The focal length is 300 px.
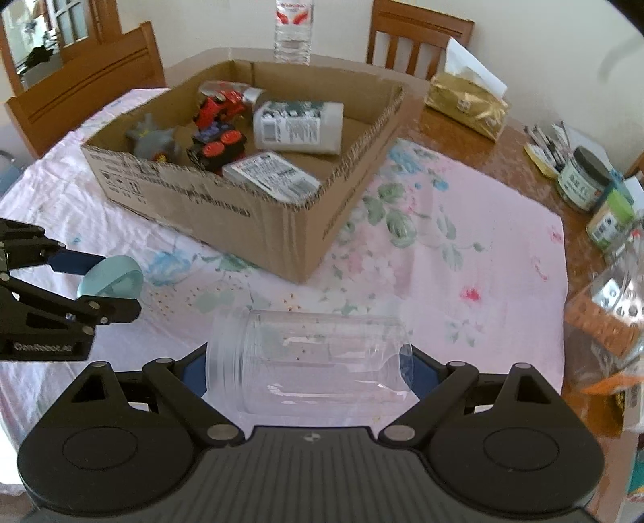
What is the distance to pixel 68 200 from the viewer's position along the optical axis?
10.62 inches

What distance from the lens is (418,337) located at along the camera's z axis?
202 mm

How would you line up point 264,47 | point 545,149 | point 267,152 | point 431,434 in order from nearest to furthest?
point 431,434 < point 267,152 < point 545,149 < point 264,47

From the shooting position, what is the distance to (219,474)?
42 millimetres

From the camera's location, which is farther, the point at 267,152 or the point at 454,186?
the point at 454,186

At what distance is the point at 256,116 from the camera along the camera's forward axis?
24.9 cm

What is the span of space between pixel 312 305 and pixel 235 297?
5.7 centimetres

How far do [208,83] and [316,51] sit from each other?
1.096 meters

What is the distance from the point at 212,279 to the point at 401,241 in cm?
15.8

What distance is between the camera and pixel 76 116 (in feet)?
1.420

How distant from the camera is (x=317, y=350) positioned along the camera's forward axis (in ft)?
0.403

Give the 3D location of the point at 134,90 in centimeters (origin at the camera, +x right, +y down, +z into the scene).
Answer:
(-36.5, -38.2, 44.8)

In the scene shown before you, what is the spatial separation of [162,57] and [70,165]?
1711 millimetres

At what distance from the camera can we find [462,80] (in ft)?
1.164

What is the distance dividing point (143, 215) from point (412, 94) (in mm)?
467

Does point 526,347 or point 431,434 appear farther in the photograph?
point 526,347

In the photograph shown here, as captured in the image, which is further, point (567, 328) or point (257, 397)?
point (567, 328)

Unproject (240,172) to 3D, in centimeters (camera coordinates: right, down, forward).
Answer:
(-5.9, -8.6, 23.4)

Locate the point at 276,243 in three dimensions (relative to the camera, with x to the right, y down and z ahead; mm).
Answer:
(-22, -20, 184)

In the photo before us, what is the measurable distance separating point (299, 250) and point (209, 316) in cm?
8.4

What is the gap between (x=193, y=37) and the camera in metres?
1.183

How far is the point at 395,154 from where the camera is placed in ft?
1.048

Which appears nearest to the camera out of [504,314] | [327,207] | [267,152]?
[327,207]
